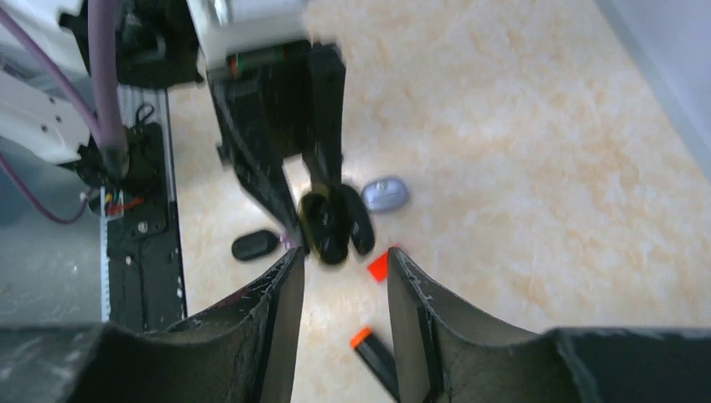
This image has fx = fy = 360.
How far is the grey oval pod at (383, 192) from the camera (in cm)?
48.0
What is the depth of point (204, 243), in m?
0.54
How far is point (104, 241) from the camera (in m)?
0.56
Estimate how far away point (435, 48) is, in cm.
56.8
